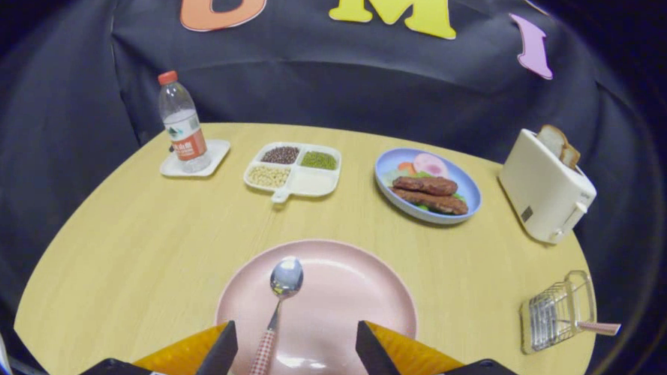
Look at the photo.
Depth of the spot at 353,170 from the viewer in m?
0.463 m from the camera.
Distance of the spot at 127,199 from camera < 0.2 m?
No.
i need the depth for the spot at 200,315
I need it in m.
That's 0.204 m.
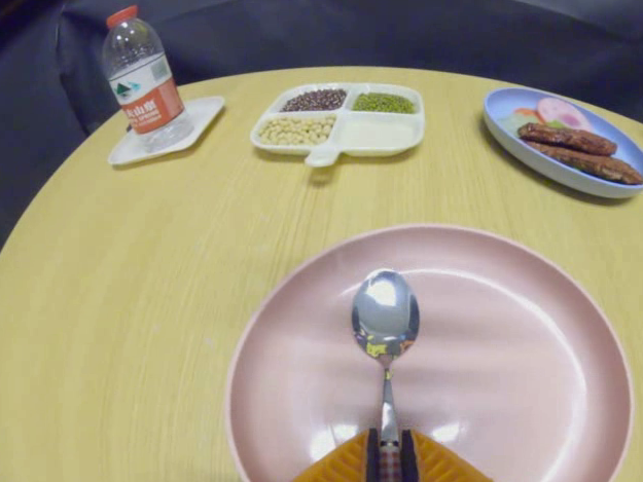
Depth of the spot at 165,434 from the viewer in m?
0.148 m from the camera.
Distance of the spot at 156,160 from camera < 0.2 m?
No.
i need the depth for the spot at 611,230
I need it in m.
That's 0.203 m.
